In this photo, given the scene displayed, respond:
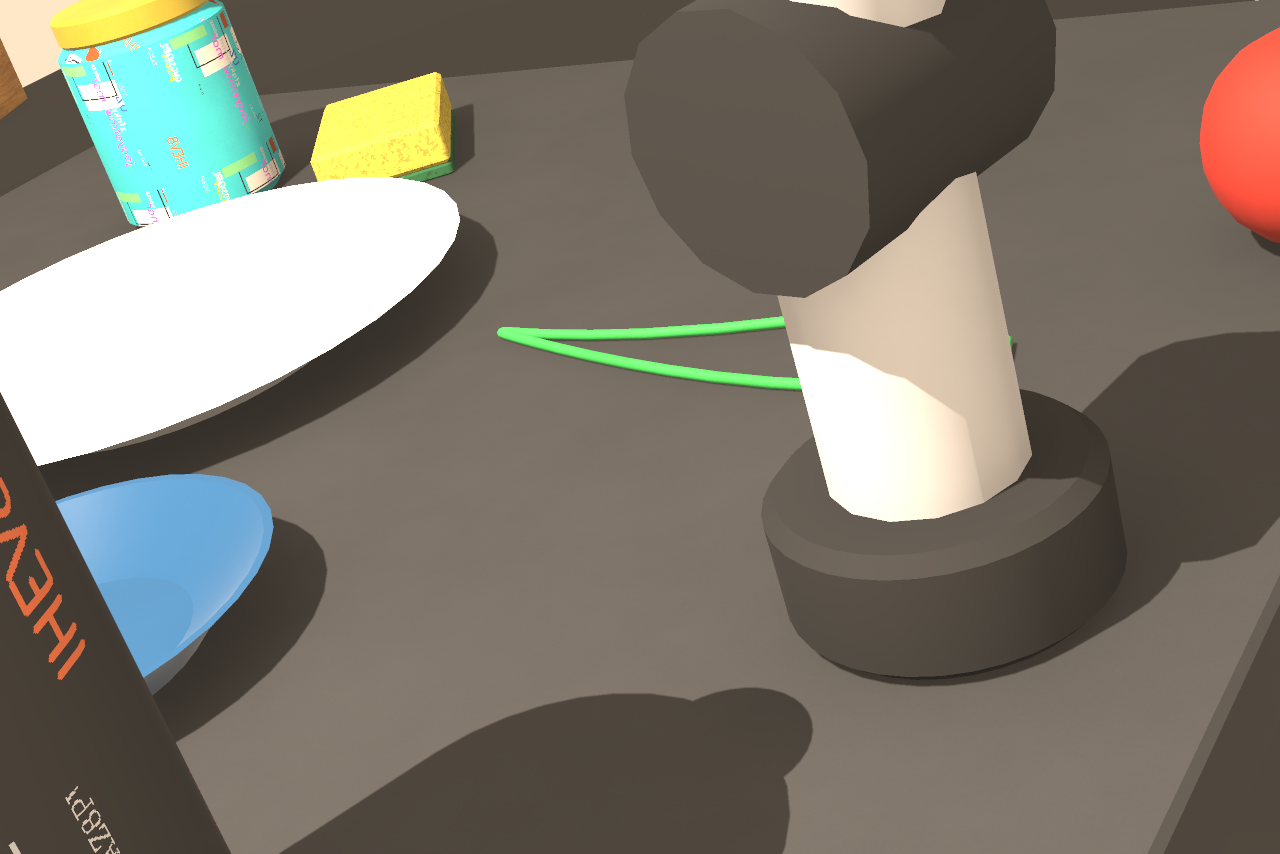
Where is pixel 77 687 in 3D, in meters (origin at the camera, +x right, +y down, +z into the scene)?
(-0.094, 0.044, 0.289)

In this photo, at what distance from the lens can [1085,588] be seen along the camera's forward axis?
391mm

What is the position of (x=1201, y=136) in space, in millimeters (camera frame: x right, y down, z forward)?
(172, -89, 529)

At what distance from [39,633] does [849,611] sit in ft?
0.603

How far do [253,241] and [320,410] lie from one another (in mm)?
199

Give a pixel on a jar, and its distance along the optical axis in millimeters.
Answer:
(167, 103), 863 millimeters

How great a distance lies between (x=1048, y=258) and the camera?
1.896ft

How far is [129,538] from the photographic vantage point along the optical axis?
55.7cm

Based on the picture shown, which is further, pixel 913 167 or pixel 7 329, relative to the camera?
pixel 7 329

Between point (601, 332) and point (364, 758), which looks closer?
point (364, 758)

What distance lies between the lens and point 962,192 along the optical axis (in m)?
0.366

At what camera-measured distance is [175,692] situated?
48.6cm

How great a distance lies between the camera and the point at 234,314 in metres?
0.744

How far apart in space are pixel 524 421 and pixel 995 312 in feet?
0.755

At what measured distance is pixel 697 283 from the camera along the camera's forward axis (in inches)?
25.30

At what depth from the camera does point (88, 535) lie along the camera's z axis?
56.1cm

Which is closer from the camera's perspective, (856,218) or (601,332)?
(856,218)

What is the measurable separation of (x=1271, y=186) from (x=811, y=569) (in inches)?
8.21
